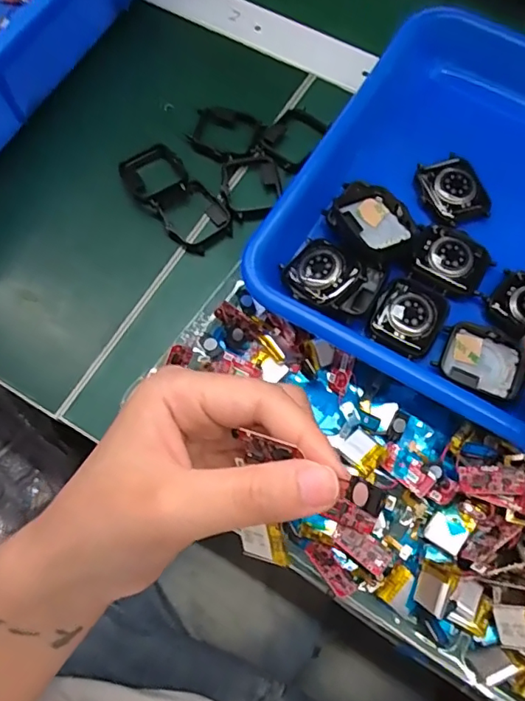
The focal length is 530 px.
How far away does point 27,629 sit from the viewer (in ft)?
0.709

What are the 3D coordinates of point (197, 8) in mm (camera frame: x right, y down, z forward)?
(-50, -261, 401)

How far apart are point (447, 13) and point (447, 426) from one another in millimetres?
261

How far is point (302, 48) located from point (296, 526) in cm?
33.5

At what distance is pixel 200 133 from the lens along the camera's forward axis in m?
0.352

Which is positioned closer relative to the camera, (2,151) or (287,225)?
(287,225)

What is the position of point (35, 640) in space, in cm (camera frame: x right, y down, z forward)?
(-9.6, 12.2, 22.2)

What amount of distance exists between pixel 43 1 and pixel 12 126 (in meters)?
0.078

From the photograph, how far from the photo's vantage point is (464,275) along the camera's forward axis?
297mm

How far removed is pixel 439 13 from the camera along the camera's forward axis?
332mm

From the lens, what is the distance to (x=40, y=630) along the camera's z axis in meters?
0.216

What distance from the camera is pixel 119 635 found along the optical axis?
36.5cm

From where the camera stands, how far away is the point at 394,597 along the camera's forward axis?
0.833 feet

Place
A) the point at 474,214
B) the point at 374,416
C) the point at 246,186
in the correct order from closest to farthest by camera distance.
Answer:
the point at 374,416, the point at 474,214, the point at 246,186

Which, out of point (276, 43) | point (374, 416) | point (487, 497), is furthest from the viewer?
point (276, 43)

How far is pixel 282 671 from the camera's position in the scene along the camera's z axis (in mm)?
385

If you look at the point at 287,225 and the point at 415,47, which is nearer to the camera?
the point at 287,225

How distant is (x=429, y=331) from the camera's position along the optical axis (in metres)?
0.288

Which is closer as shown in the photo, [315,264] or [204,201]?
[315,264]

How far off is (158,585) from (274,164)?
0.303m

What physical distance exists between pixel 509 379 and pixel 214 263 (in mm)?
186

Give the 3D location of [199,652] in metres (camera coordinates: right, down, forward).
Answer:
(-0.045, 0.214, 0.373)

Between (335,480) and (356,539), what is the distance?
0.381ft
